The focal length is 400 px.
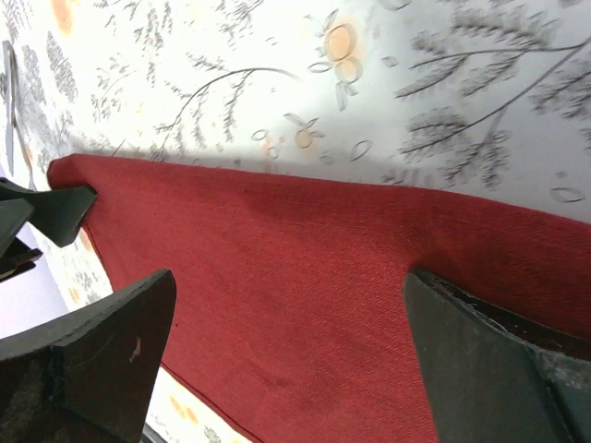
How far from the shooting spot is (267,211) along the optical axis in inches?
7.88

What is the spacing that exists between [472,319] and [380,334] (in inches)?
3.54

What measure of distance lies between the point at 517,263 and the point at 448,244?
0.02 meters

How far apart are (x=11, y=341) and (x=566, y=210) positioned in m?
0.14

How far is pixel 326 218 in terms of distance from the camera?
0.565 ft

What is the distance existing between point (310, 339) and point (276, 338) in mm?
34

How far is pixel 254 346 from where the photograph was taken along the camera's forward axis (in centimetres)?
27.1

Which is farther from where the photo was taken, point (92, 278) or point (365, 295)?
point (92, 278)

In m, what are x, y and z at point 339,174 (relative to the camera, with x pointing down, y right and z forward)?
(-0.019, 0.018, 0.165)

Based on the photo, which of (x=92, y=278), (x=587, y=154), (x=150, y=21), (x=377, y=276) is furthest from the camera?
(x=92, y=278)

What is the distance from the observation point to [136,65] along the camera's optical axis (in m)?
0.25

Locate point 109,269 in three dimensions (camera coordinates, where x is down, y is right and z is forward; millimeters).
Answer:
(55, -211, 447)

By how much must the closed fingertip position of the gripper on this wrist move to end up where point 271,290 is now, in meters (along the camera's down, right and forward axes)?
(0.019, -0.011, 0.080)

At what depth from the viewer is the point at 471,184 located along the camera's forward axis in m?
0.13

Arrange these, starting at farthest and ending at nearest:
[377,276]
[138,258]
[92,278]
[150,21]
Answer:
1. [92,278]
2. [138,258]
3. [150,21]
4. [377,276]

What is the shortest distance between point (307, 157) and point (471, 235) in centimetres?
7.6

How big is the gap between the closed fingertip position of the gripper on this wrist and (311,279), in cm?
5.1

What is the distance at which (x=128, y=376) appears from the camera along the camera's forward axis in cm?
10.5

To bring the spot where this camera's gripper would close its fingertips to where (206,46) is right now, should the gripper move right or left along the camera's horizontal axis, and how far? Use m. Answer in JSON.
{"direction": "left", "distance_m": 0.041}

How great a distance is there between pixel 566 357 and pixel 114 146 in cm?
33.2

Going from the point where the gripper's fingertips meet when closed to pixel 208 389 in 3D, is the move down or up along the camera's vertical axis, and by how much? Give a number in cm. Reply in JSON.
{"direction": "down", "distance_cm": 13.6}

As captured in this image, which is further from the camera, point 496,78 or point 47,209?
point 47,209

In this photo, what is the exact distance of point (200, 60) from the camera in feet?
0.66

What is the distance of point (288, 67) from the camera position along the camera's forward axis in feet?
0.54

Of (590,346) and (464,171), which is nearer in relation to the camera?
(590,346)

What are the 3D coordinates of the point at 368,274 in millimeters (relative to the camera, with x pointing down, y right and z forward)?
(22, 31, 169)

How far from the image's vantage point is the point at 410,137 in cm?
13.7
